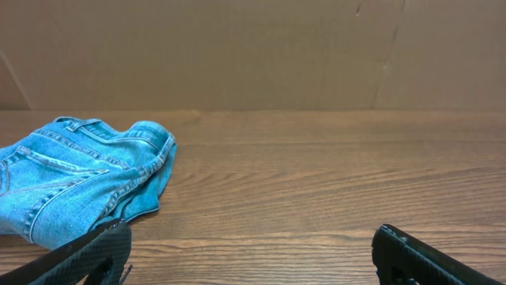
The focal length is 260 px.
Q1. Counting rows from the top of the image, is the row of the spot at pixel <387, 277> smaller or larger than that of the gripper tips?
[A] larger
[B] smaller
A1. [A]

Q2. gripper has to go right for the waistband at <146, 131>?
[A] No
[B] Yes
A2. [A]

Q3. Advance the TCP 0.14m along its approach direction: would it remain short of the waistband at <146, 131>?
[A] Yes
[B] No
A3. [A]

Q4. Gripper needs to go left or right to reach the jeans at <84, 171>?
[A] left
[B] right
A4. [A]

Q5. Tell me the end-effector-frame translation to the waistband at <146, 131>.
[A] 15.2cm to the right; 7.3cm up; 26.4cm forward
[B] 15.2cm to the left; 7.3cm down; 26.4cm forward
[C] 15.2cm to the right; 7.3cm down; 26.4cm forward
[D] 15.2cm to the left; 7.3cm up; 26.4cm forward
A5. [B]

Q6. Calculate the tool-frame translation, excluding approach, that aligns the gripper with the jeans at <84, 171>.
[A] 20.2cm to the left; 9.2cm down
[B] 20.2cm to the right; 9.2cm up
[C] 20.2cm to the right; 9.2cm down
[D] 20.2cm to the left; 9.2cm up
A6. [A]

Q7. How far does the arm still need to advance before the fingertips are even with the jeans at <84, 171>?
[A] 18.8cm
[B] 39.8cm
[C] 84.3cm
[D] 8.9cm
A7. [A]

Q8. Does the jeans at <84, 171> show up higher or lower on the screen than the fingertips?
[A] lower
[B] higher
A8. [B]

